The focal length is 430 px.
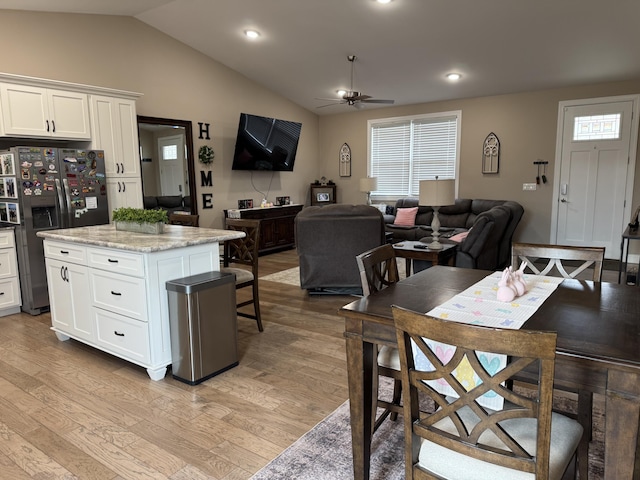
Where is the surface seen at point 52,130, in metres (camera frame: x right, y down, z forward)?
(-2.85, -1.17, 4.60)

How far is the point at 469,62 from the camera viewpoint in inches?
238

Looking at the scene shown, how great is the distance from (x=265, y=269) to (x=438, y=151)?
398cm

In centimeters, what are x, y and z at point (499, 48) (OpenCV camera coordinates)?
(230, -246, 553)

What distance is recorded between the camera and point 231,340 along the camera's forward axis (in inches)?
120

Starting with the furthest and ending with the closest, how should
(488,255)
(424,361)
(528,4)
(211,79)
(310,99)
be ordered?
(310,99), (211,79), (488,255), (528,4), (424,361)

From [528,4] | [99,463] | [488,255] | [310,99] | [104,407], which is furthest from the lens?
[310,99]

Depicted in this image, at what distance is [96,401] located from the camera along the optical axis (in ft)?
8.72

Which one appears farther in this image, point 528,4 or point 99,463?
point 528,4

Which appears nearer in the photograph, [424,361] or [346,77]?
[424,361]

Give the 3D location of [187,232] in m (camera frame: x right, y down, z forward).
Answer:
(-1.03, -0.06, 3.37)

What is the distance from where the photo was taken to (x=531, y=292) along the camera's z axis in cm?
190

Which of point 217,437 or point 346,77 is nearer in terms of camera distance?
point 217,437

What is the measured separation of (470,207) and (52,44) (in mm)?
6390

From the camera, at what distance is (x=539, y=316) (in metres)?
1.60

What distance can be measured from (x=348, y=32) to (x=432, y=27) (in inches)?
42.0

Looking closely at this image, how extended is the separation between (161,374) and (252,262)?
1.21m

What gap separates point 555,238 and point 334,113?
4854 millimetres

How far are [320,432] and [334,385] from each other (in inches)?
21.5

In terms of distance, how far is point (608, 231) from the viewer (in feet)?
21.7

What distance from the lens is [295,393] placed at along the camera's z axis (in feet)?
8.95

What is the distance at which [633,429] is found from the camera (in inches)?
46.9

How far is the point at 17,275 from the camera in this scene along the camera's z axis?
4422mm
